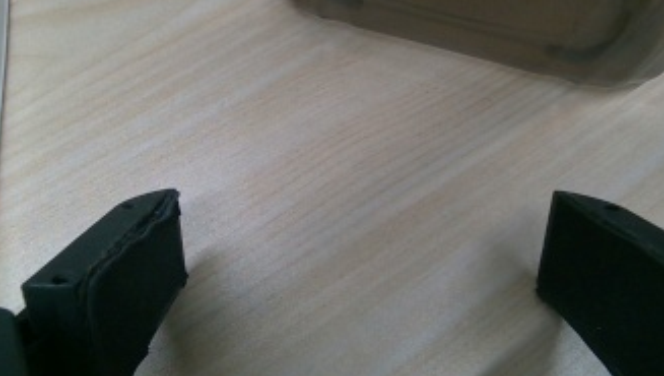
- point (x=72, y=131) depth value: 0.123 m.
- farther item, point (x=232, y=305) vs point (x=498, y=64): Point (x=498, y=64).
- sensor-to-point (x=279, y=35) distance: 0.141 m.
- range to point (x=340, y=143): 0.123 m.
